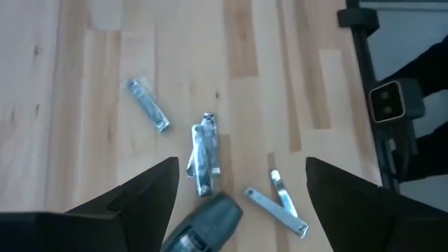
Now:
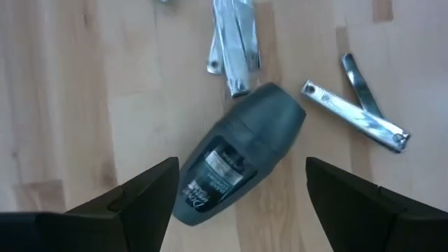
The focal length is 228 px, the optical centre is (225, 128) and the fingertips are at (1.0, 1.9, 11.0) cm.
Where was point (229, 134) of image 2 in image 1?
[195, 225]
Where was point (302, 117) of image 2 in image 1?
[240, 215]
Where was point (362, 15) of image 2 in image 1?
[283, 146]
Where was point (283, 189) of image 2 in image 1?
out of view
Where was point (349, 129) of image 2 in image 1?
[274, 219]
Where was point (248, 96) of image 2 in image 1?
[209, 199]
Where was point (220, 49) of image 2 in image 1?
[195, 164]
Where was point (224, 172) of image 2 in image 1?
[191, 249]
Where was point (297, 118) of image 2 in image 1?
[236, 216]
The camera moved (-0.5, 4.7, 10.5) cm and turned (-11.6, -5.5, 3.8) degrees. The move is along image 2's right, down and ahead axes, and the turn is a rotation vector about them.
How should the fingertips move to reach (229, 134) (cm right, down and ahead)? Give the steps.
Same point in image 1: (195, 225)
Lens distortion: small
Without the rotation = (195, 225) rotated by (11.6, 5.5, -3.8) degrees = (223, 175)
Parallax in y = 175 - 134 = 41 px
Pixels from centre = 175 - 128 = 47 px
Depth = (focal length · move down - pixels from centre · move ahead) / parallax = (228 · 4.7 - 47 · 10.5) / 41 = (1071.6 - 493.5) / 41 = 578.1 / 41 = 14.1 cm
Right of the camera = (x - centre x) · depth / focal length = (229 - 225) · 14.1 / 228 = 0.2 cm
Down from the camera = (y - centre y) · depth / focal length = (134 - 128) · 14.1 / 228 = 0.4 cm
From the fingertips = (right, down, depth) - fingertips = (0.2, 0.4, 14.1) - (1.0, 1.9, 11.0) = (-0.8, -1.5, 3.1) cm
Would closing now pinch that exact spot? no
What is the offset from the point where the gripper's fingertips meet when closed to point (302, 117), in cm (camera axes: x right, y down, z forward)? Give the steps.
Same point in image 1: (240, 215)
Lens distortion: small
Without the rotation = (240, 215) rotated by (11.6, 5.5, -3.8) degrees = (265, 164)
Parallax in y = 164 - 117 = 47 px
Pixels from centre = 164 - 128 = 36 px
Depth = (focal length · move down - pixels from centre · move ahead) / parallax = (228 · 4.7 - 36 · 10.5) / 47 = (1071.6 - 378) / 47 = 693.6 / 47 = 14.8 cm
Right of the camera = (x - centre x) · depth / focal length = (302 - 225) · 14.8 / 228 = 5.0 cm
Down from the camera = (y - centre y) · depth / focal length = (117 - 128) · 14.8 / 228 = -0.7 cm
From the fingertips = (right, down, depth) - fingertips = (5.0, -0.7, 14.8) - (1.0, 1.9, 11.0) = (4.0, -2.6, 3.8) cm
Would closing now pinch that exact spot? no
